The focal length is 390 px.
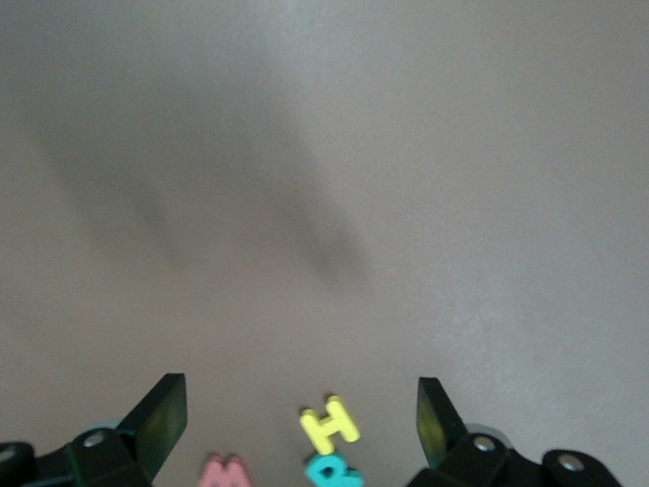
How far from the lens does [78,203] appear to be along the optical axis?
26.2 cm

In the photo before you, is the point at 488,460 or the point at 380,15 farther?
the point at 380,15

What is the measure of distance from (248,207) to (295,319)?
8.0 centimetres

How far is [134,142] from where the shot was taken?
25.5cm

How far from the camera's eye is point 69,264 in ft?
0.88

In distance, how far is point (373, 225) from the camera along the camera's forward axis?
9.95 inches

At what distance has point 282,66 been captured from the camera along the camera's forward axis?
0.802 feet

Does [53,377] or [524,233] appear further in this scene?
[53,377]

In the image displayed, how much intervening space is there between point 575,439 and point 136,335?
1.004ft

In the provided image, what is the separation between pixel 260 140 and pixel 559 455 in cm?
21.9

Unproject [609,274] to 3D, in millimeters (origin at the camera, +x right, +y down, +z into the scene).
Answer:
(179, 17, 247)

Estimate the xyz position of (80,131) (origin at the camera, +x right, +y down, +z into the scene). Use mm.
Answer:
(-163, -77, 257)

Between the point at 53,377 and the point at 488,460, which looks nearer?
the point at 488,460

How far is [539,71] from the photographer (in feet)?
0.77

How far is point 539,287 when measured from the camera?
25.1 centimetres

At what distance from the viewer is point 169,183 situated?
0.843 ft

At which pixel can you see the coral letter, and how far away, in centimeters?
[224,473], 27.3 centimeters

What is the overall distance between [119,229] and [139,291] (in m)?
0.04
